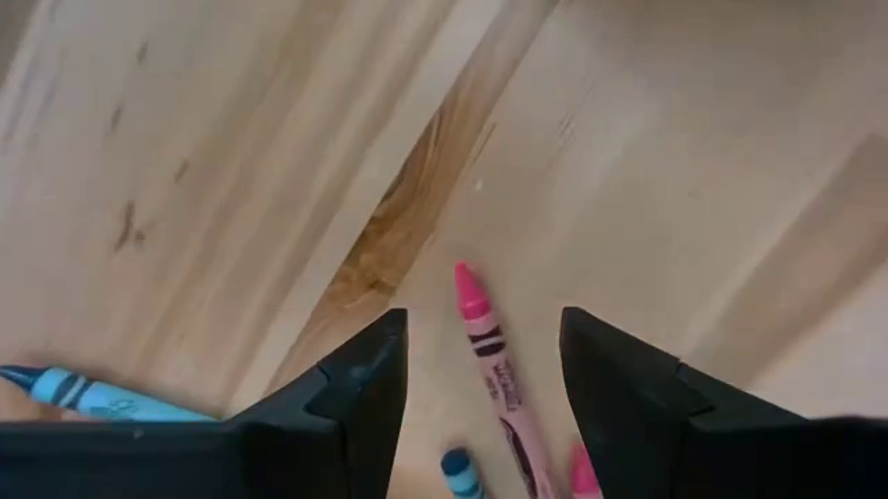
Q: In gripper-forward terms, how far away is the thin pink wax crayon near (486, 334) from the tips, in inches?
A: About 0.3 in.
